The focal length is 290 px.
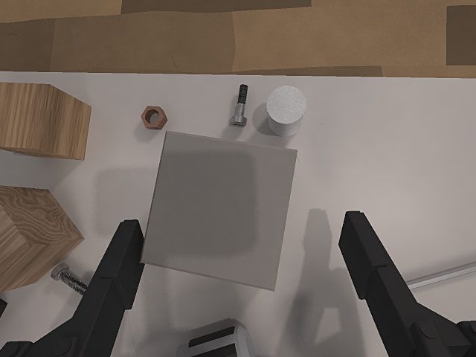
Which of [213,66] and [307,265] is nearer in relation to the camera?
[307,265]

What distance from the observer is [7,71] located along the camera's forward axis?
207 millimetres

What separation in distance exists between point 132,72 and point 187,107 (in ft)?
0.148

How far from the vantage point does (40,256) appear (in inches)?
6.32

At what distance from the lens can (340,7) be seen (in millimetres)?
177

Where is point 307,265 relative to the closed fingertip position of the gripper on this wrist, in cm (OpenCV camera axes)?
(3.7, 2.4, 2.7)

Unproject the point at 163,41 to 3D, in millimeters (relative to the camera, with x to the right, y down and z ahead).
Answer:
(-48, -88, 192)

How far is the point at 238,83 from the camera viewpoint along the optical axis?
0.181m

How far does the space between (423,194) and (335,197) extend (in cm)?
4.7

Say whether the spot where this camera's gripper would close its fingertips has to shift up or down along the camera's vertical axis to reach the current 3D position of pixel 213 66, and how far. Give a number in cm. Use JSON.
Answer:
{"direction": "up", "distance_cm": 9.5}

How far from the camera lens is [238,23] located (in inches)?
7.31

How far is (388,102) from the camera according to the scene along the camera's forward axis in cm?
16.7

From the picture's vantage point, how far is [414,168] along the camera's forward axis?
0.529 ft

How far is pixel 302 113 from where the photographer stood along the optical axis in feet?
0.481

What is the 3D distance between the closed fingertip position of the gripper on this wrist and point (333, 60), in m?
0.116

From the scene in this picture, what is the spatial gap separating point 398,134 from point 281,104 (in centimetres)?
7.1

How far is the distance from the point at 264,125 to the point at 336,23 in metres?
0.075

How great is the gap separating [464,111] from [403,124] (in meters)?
0.033

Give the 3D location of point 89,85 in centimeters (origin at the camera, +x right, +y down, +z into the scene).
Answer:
(-9.7, -6.1, 19.6)

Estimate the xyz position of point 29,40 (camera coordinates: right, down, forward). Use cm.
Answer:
(-14.3, -9.5, 20.7)

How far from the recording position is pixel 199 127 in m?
0.182
